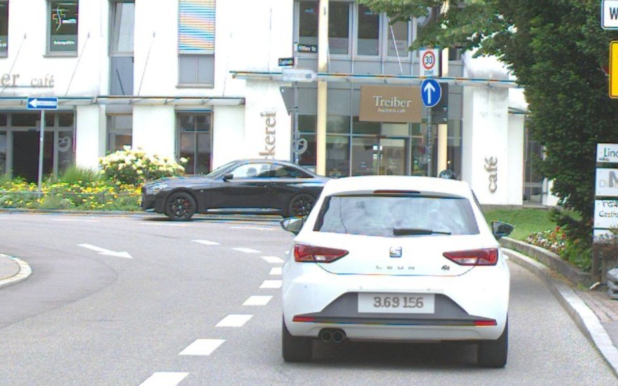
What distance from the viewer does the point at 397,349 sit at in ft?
55.0

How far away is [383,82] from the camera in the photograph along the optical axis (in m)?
63.1

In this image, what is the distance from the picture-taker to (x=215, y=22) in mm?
64887

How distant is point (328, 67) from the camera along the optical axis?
186 ft

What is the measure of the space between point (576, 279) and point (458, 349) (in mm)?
11357

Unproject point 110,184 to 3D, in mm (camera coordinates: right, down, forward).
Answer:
(-4898, -217, 56623)

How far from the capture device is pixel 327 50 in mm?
56711

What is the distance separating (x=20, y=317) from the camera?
891 inches

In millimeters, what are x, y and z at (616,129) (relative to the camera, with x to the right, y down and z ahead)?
(3491, -720, 26001)

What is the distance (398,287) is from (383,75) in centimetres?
4682

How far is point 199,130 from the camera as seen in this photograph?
213ft

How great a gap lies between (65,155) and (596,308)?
1902 inches

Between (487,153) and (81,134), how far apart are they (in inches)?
549

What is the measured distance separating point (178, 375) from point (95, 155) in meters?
49.6

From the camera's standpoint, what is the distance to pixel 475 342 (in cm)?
1658

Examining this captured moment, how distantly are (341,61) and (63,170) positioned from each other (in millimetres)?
10523

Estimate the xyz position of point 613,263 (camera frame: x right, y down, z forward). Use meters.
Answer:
(3.44, 0.79, 25.85)

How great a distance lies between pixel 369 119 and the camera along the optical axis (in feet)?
213
